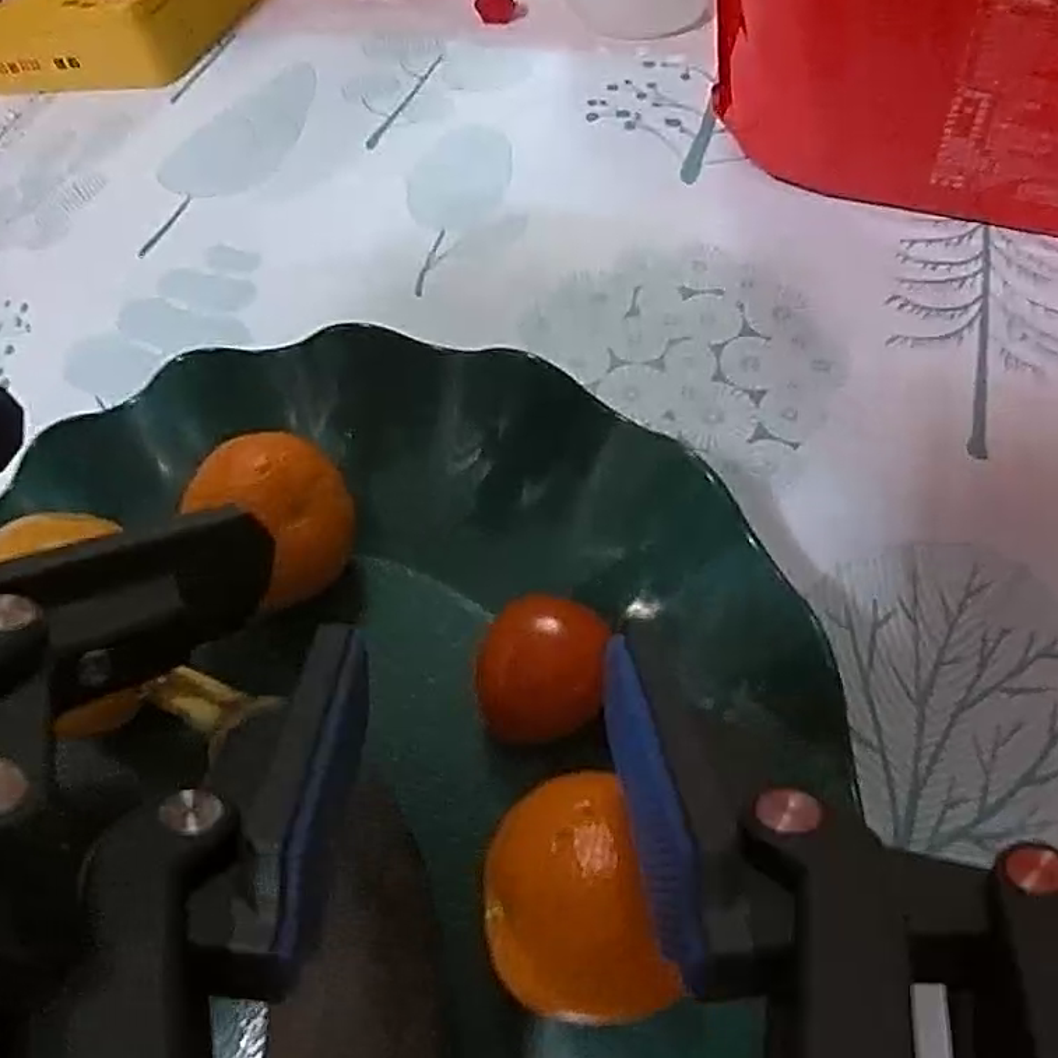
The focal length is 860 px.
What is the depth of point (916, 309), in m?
0.218
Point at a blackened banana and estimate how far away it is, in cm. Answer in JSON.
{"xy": [341, 1002], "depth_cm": 11.8}
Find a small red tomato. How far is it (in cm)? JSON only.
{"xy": [544, 689], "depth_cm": 15.7}
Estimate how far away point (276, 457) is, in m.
0.181
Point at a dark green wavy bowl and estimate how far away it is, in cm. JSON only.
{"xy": [453, 361], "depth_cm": 20.4}
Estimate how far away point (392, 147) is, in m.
0.296
